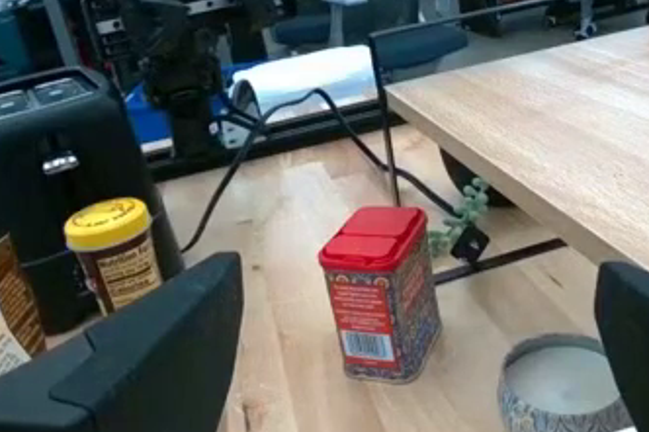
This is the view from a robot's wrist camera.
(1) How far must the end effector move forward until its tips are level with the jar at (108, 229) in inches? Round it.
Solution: Looks like 9 inches.
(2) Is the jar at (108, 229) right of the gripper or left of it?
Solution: Left, as far as I can tell.
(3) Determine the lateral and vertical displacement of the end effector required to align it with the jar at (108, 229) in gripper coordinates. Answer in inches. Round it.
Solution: You'd move 6 inches left and 4 inches down.
